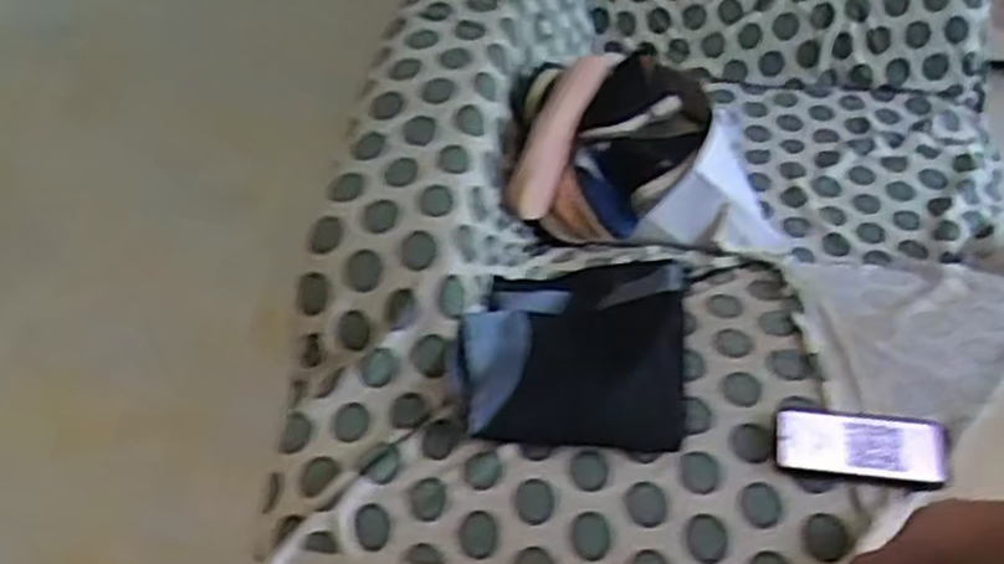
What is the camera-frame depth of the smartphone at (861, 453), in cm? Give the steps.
Opposite edges: (773, 438), (949, 457)
Actual span across the view ≈ 17.5 cm
Span in the image = √((949 − 773)² + (457 − 438)²) = 177 px
Focal length ≈ 950 px
Distance from the camera = focal length × actual span ÷ span in the image = 950 × 17.5 ÷ 177 = 93.9 cm
